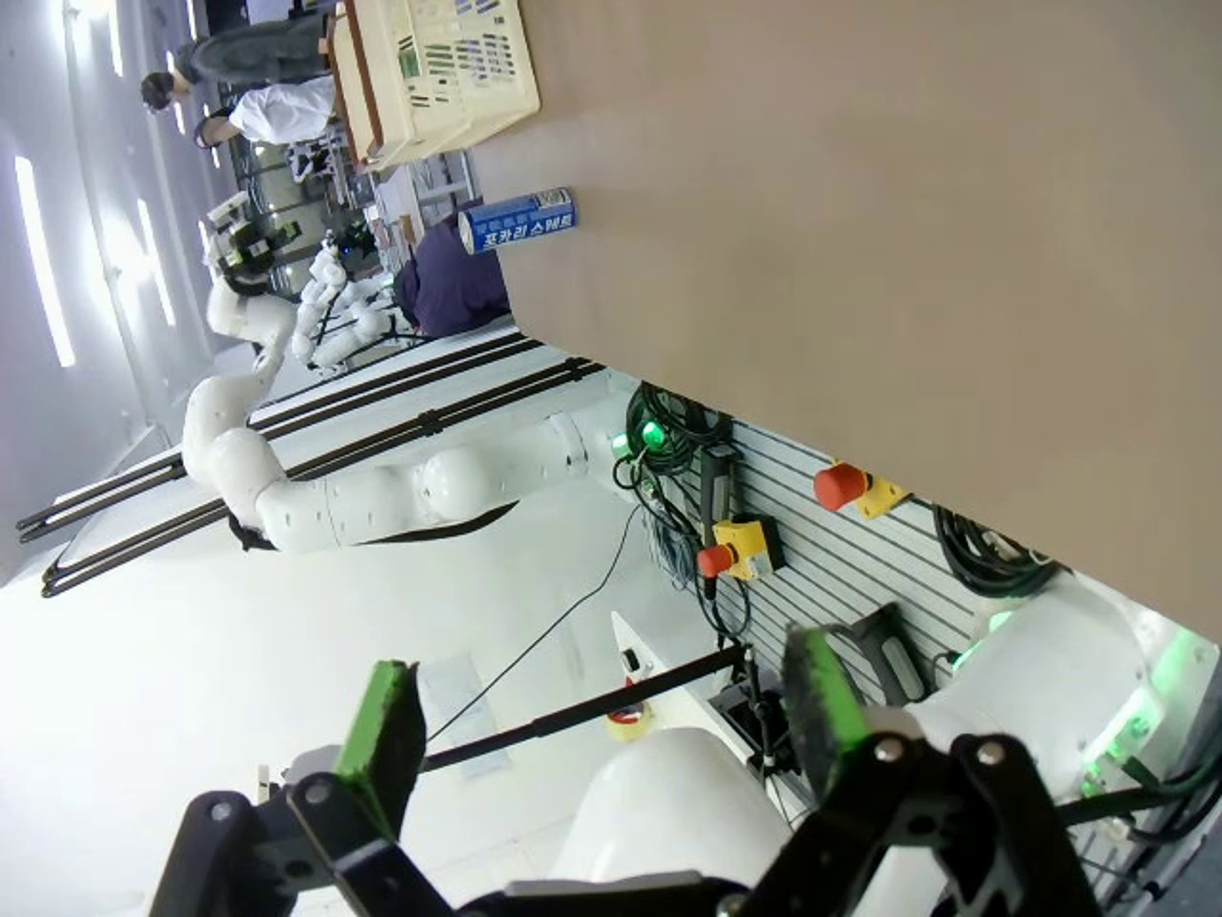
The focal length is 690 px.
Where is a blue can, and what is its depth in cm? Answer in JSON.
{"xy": [516, 222], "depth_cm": 76.7}
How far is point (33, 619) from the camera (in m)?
1.40
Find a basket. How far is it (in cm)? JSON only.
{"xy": [449, 67], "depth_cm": 69.4}
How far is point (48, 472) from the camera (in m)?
2.34
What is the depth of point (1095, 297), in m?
0.26
